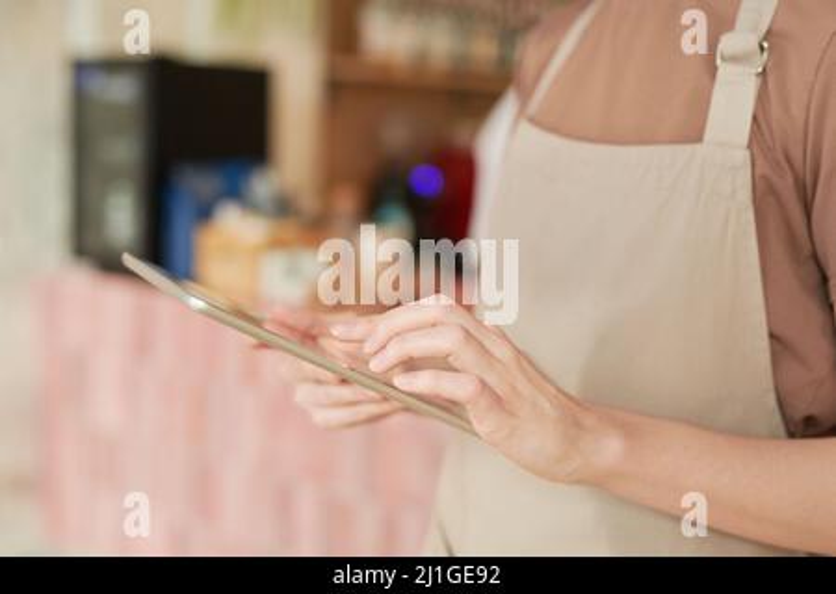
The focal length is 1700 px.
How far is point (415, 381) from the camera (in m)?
1.090
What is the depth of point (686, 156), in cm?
117.5
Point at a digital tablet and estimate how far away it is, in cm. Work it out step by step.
Pixel: (283, 344)
Endpoints: (123, 262), (472, 433)
Apparent size = √((472 - 123)² + (433 - 262)²) = 389 px
True size ≈ 24.8 cm
Distance = focal length · true size / apparent size = 1700 · 24.8 / 389 = 108.4 cm
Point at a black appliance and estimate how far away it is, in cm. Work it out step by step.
Pixel: (153, 143)
Endpoints: (75, 249), (227, 67)
Apparent size = √((227 - 75)² + (249 - 67)²) = 237 px
True size ≈ 29.2 cm
Distance = focal length · true size / apparent size = 1700 · 29.2 / 237 = 209.5 cm
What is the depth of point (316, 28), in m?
2.491
